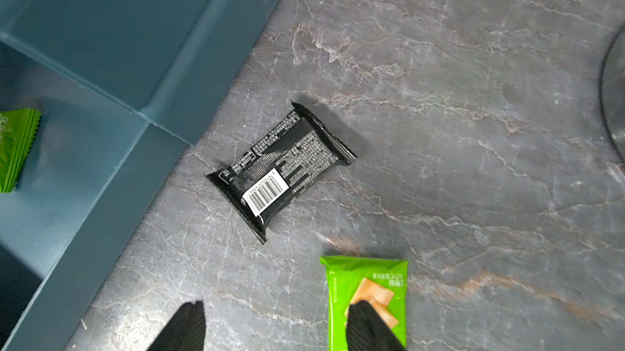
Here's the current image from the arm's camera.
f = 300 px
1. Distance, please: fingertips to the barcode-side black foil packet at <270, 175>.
9.3 cm
